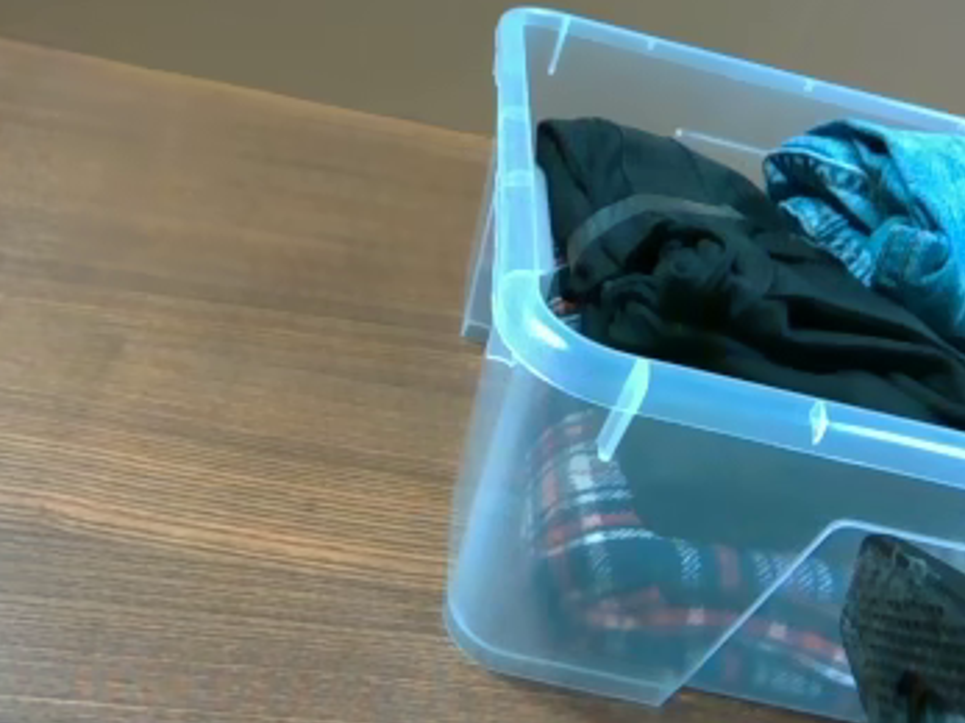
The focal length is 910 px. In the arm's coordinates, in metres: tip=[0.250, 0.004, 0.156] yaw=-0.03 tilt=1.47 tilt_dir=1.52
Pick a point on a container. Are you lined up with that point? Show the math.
Container: pixel (632, 449)
Going straight down, the gripper lands: below the image
Gap right in the image ≈ 0.066 m
Gap up in the image ≈ 0.095 m
Image right, in the arm's axes = (cos(yaw), sin(yaw)) = (cos(-0.03), sin(-0.03)) = (1.000, -0.030)
Image up, in the arm's axes = (-sin(yaw), cos(yaw)) = (0.030, 1.000)
Move = gap right × image right + gap up × image up = 0.066 × (1.000, -0.030) + 0.095 × (0.030, 1.000) = (0.069, 0.093) m
New position = tip + move = (0.250, 0.004) + (0.069, 0.093) = (0.319, 0.097) m
Length of the move = √(0.069² + 0.093²) = 0.116 m
Lined up (within 0.02 m)? 0.116 ≥ 0.02, so no
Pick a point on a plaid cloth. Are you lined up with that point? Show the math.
Plaid cloth: pixel (646, 590)
Going straight down, the gripper lands: below the image
Gap right in the image ≈ 0.090 m
Gap up in the image ≈ 0.098 m
Image right, in the arm's axes = (cos(yaw), sin(yaw)) = (cos(-0.03), sin(-0.03)) = (1.000, -0.030)
Image up, in the arm's axes = (-sin(yaw), cos(yaw)) = (0.030, 1.000)
Move = gap right × image right + gap up × image up = 0.090 × (1.000, -0.030) + 0.098 × (0.030, 1.000) = (0.093, 0.095) m
New position = tip + move = (0.250, 0.004) + (0.093, 0.095) = (0.343, 0.099) m
Length of the move = √(0.093² + 0.095²) = 0.133 m
Lined up (within 0.02 m)? 0.133 ≥ 0.02, so no
